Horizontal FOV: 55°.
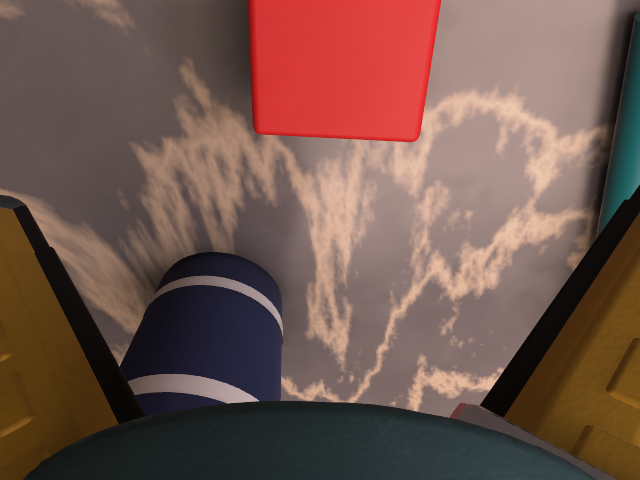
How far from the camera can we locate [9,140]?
0.261 meters

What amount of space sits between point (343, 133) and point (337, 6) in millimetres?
44

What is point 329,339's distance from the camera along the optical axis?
33.4 centimetres

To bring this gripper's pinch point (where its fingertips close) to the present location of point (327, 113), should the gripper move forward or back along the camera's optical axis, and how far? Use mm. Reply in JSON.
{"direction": "forward", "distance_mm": 92}

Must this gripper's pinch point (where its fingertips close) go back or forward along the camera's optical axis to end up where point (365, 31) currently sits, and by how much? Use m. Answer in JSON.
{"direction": "forward", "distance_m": 0.073}

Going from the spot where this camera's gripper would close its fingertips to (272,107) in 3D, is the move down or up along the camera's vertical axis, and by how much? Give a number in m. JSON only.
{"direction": "up", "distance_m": 0.044}

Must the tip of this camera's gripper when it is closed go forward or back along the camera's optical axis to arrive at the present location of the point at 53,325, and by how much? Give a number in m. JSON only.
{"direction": "back", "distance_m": 0.034}

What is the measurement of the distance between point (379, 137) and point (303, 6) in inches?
2.07

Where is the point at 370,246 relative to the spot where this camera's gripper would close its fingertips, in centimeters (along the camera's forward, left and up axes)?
(17.2, -2.1, -0.5)

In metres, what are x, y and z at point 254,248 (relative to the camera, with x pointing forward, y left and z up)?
(0.294, 0.032, -0.004)

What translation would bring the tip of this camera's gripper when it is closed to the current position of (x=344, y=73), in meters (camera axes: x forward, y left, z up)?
(0.083, -0.005, 0.053)

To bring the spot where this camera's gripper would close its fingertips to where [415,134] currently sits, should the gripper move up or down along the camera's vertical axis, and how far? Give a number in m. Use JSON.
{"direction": "up", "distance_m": 0.035}

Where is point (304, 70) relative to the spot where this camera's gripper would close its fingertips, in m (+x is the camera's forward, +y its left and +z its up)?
(0.083, 0.008, 0.054)

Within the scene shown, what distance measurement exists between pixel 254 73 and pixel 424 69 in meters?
0.056

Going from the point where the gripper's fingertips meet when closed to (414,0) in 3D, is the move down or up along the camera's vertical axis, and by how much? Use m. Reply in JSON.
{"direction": "up", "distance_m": 0.071}

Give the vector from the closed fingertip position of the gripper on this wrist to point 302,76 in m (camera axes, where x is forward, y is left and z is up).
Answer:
(0.084, 0.009, 0.052)

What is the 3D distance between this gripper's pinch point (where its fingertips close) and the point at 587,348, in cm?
5.9

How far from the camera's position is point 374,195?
27.1 cm

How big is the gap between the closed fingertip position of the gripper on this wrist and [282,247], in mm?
176

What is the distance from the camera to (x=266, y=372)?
0.256 meters
